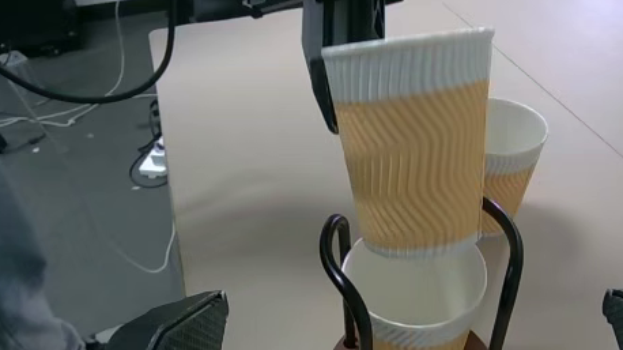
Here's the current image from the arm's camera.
A gripper closing on the paper cup seen at (410, 96) needs an opening of about 2.2 in.
